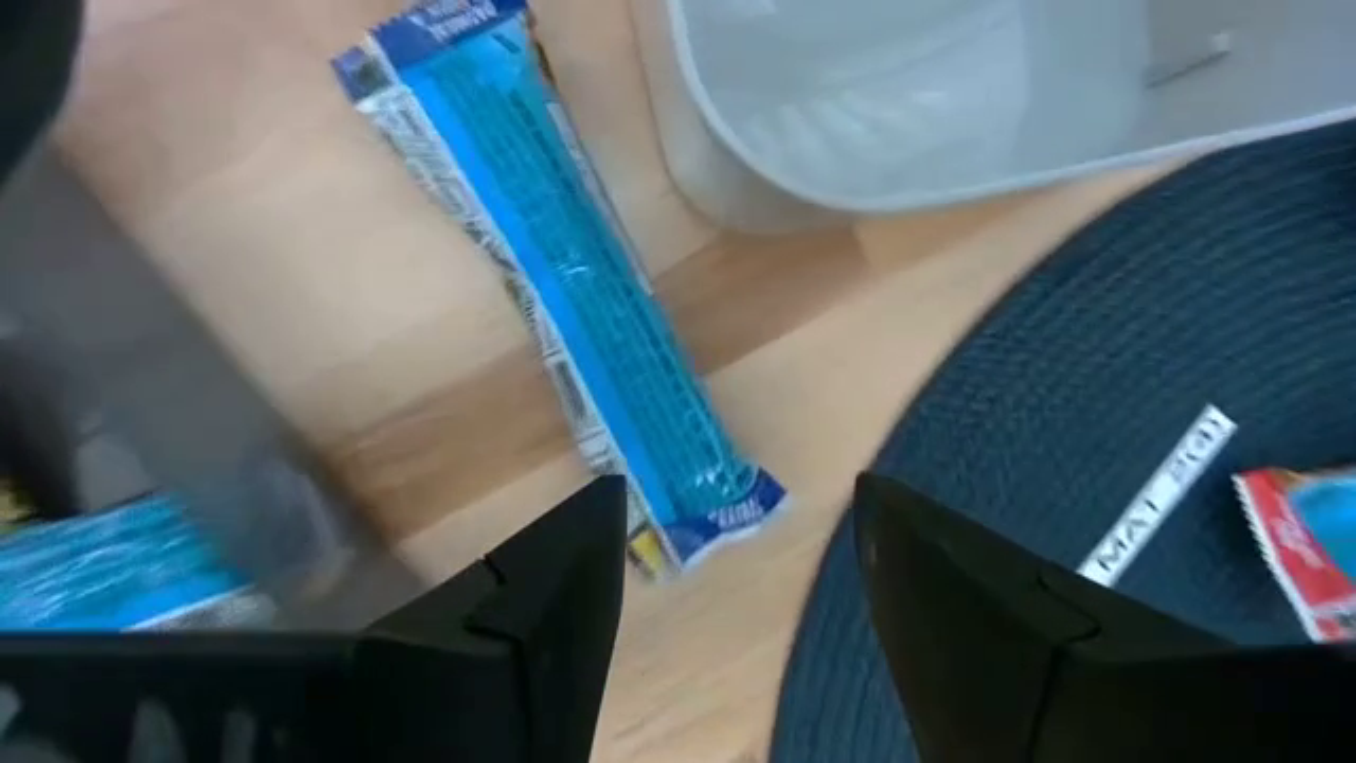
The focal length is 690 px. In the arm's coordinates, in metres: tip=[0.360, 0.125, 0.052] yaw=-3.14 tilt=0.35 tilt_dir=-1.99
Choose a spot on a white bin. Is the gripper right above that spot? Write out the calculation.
White bin: at (850, 107)
Spot straight below the gripper: (698, 466)
Gap right in the picture ~ 0.039 m
Gap up in the picture ~ 0.086 m
Picture right, in the arm's axes = (cos(yaw), sin(yaw)) = (cos(-3.14), sin(-3.14)) = (-1.000, -0.002)
Picture up, in the arm's axes = (-sin(yaw), cos(yaw)) = (0.002, -1.000)
Move = gap right * picture right + gap up * picture up = 0.039 * (-1.000, -0.002) + 0.086 * (0.002, -1.000) = (-0.039, -0.086) m
New position = tip + move = (0.360, 0.125) + (-0.039, -0.086) = (0.321, 0.039) m
Distance to move = sqrt((-0.039)**2 + (-0.086)**2) = 0.094 m
Lined up (within 0.02 m)? 0.094 >= 0.02, so no
